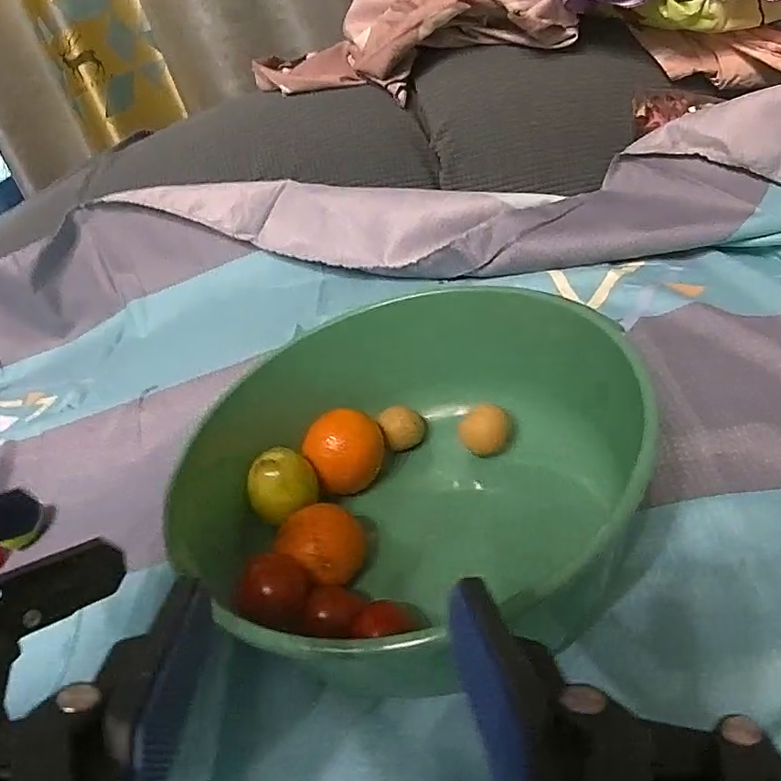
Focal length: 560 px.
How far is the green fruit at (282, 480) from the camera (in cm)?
27.2
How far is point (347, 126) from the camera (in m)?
0.52
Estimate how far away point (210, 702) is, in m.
0.21
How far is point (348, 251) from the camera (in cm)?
50.1
